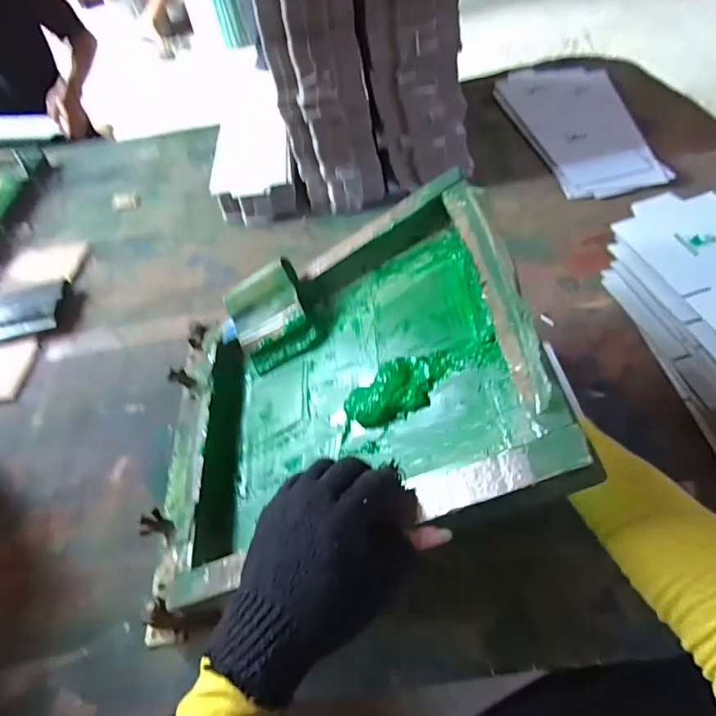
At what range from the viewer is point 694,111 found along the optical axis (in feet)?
2.95

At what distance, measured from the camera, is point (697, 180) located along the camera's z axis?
0.84m

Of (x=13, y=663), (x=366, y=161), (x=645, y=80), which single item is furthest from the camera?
(x=645, y=80)

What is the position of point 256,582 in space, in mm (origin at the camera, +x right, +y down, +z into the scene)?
(-66, 146, 304)

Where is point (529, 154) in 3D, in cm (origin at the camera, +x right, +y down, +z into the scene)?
(33.9, -40.2, 92.5)

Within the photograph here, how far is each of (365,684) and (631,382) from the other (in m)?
0.47

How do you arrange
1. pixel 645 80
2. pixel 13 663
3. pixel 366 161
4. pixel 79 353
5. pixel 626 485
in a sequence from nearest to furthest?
pixel 626 485
pixel 13 663
pixel 79 353
pixel 366 161
pixel 645 80

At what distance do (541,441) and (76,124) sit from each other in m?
1.50

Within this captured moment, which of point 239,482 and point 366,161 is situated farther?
point 366,161

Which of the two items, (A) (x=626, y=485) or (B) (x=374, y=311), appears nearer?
(A) (x=626, y=485)

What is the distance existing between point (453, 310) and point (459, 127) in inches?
20.99

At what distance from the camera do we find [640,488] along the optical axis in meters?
0.35

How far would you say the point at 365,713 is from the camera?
2.729ft

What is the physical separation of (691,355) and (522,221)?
1.275ft

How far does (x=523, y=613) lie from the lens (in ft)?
1.43

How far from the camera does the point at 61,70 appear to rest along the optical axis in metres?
1.44

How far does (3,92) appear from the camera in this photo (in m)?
1.34

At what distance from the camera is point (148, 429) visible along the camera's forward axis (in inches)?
25.40

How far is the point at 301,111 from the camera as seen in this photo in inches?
30.02

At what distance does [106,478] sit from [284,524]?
16.21 inches

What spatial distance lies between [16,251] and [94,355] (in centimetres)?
38.3

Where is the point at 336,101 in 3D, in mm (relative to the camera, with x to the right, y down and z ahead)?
(-35, -413, 753)

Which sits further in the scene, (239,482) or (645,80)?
(645,80)
